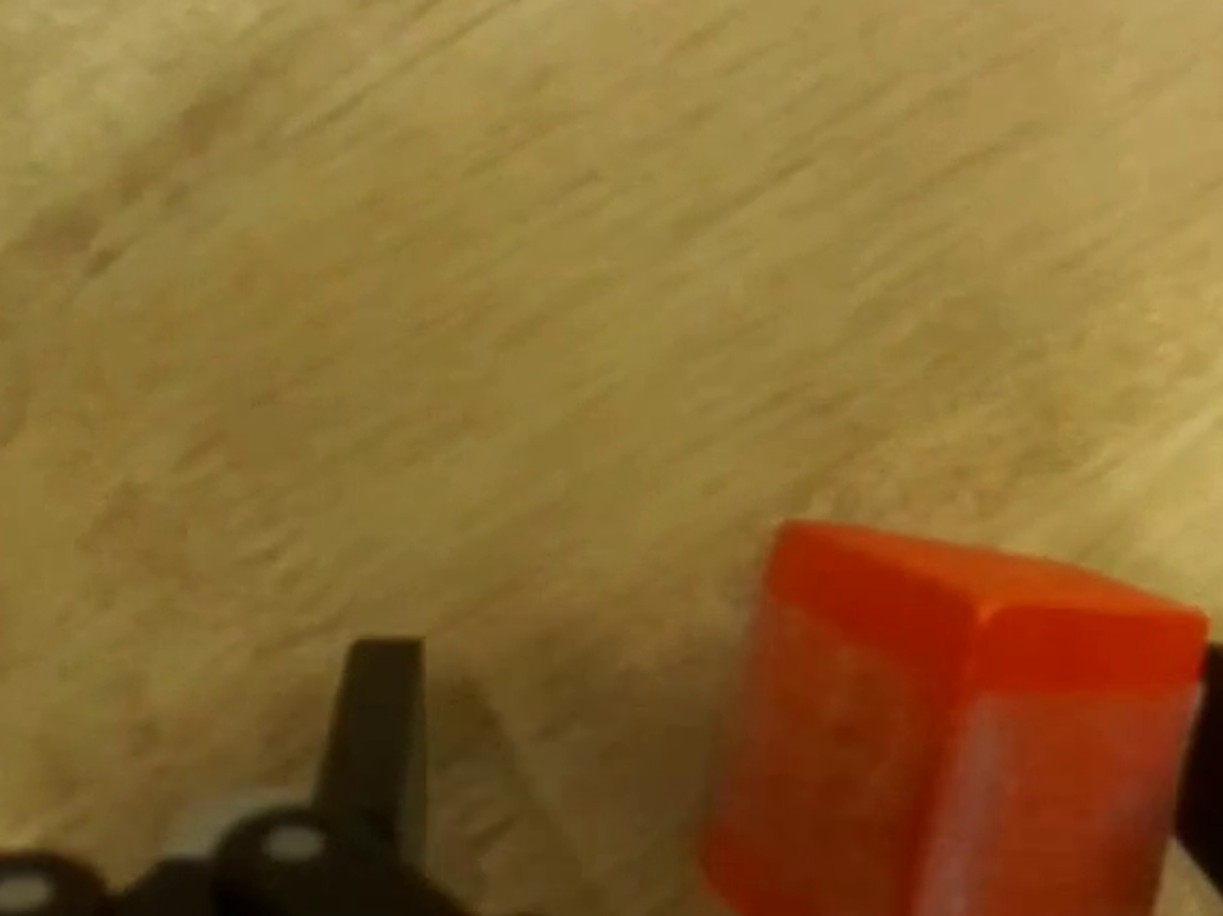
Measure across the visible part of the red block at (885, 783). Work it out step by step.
Actual span: about 4.3 cm
Edge pixels: (724, 747), (1166, 846)
Span in the image = sqrt((1166 - 724)^2 + (846 - 747)^2) = 453 px
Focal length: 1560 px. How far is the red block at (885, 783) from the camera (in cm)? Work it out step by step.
Distance from the camera = focal length * actual span / span in the image = 1560 * 4.3 / 453 = 14.8 cm
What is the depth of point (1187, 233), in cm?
16.0
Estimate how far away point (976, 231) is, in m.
0.16
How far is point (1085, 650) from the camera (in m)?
0.14
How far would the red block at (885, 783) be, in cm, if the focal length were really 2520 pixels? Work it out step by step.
Distance from the camera = focal length * actual span / span in the image = 2520 * 4.3 / 453 = 23.9 cm
